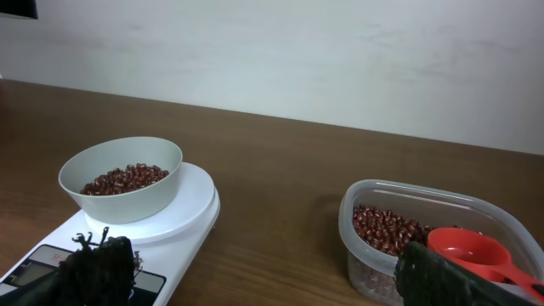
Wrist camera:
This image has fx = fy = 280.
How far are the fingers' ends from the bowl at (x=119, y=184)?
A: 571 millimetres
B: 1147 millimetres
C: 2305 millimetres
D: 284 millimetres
D
